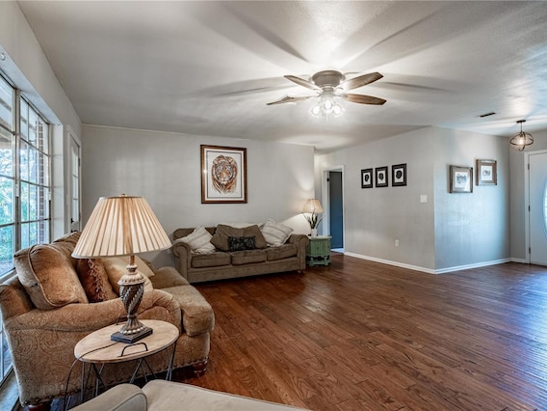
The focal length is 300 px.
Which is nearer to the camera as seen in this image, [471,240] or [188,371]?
[188,371]

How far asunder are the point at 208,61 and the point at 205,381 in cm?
247

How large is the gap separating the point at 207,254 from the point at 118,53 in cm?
291

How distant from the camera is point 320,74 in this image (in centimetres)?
272

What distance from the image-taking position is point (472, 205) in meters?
5.26

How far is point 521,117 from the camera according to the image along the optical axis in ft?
14.3

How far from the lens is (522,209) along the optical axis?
221 inches

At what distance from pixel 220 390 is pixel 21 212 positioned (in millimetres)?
1848

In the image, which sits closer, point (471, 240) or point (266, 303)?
point (266, 303)

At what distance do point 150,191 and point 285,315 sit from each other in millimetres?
3173

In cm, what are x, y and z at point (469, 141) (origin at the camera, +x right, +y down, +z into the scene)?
(350, -114, 527)

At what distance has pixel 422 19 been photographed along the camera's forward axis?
6.50ft

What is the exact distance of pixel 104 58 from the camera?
254 centimetres

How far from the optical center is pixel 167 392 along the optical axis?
1.10 m

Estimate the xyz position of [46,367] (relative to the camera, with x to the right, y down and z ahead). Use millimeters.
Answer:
(-1263, 900, 1695)

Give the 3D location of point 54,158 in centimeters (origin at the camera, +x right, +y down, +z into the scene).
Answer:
(-216, -46, 300)

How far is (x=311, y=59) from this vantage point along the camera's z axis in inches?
99.1

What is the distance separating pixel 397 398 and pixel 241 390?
0.96 metres

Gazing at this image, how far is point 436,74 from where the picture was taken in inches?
112

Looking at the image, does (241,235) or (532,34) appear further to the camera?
(241,235)

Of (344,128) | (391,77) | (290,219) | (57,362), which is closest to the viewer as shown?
(57,362)

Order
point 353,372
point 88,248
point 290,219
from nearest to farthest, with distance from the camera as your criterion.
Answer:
point 88,248 < point 353,372 < point 290,219

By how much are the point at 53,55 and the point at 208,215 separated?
3.30 m
